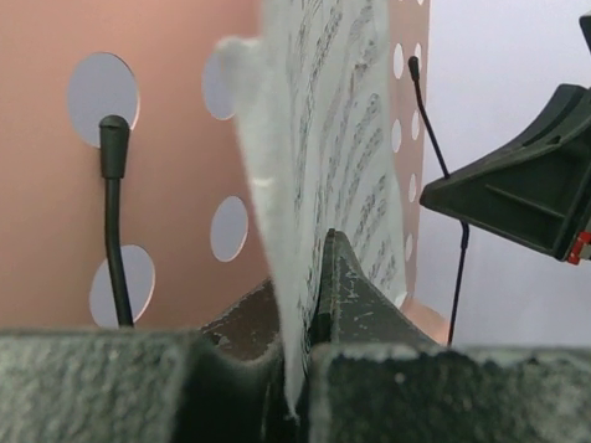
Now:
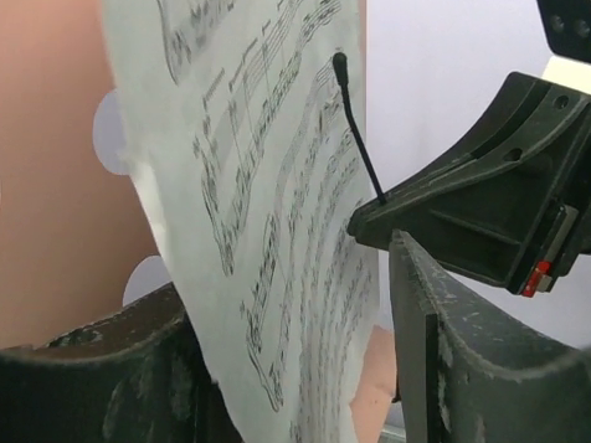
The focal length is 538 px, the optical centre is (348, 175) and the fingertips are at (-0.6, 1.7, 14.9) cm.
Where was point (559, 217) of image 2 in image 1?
out of view
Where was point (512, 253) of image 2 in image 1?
[557, 225]
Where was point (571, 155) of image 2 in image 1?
out of view
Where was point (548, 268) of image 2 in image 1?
[590, 239]
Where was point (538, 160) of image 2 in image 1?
[577, 146]
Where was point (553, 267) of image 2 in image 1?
out of view
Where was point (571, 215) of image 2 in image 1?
out of view
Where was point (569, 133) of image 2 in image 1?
out of view
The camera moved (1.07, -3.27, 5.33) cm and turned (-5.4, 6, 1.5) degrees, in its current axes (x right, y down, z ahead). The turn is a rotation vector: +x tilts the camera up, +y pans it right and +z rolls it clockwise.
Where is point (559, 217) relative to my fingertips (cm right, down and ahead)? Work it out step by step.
Match in image 1: out of view, so can't triangulate
Depth by eye ≈ 24.8 cm
Right of the camera = (x - centre x) * depth / focal length = (559 - 348) * 24.8 / 538 = 9.7 cm
Down from the camera = (y - centre y) * depth / focal length = (217 - 175) * 24.8 / 538 = 1.9 cm
Offset = (right, down, depth) - fingertips = (9.7, 1.9, 24.8) - (-0.6, 1.7, 14.9) = (10.3, 0.2, 9.9) cm
If I closed now, would that point be between the fingertips? no
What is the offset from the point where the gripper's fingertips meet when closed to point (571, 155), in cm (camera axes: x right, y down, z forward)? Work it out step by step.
Match in image 1: out of view, so can't triangulate
Depth by eye ≈ 24.4 cm
Right of the camera = (x - centre x) * depth / focal length = (571 - 348) * 24.4 / 538 = 10.1 cm
Down from the camera = (y - centre y) * depth / focal length = (155 - 175) * 24.4 / 538 = -0.9 cm
Offset = (right, down, depth) - fingertips = (10.1, -0.9, 24.4) - (-0.6, 1.7, 14.9) = (10.7, -2.6, 9.5) cm
If I closed now, would that point be between the fingertips? no
